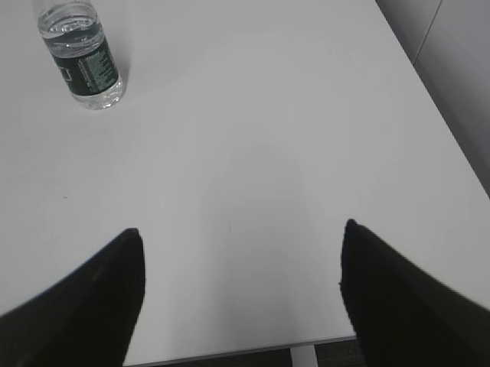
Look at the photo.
> By how much should the gripper move forward to bring its tips level with the bottle at x=69, y=23?
a: 306 mm
b: 201 mm
a
> What move in the plane perpendicular to the gripper's axis makes the tool tip face the bottle at x=69, y=23 head-on?
a: right: 166 mm and up: 50 mm
b: left: 166 mm and down: 50 mm
c: left: 166 mm and up: 50 mm
d: right: 166 mm and down: 50 mm
c
